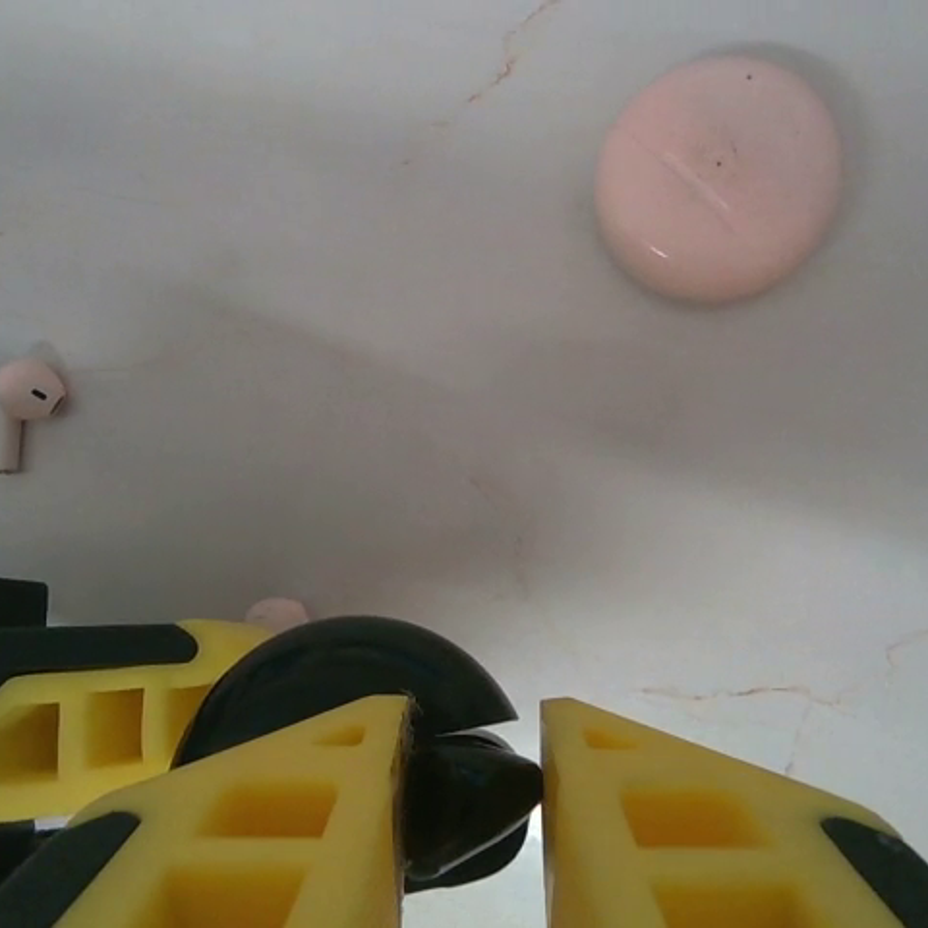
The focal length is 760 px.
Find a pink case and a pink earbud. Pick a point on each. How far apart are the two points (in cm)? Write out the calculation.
Pink case: pixel (718, 178), depth ~ 15.0 cm
Pink earbud: pixel (26, 393), depth ~ 19.8 cm
Offset in the image plane ~ 17.0 cm
Depth offset = 19.8 - 15.0 = 4.8 cm
Total distance = sqrt(offset in the image plane**2 + depth offset**2) = sqrt(17.0**2 + 4.8**2) = 17.7 cm
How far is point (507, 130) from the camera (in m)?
0.18
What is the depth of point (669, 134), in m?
0.15
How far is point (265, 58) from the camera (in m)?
0.19
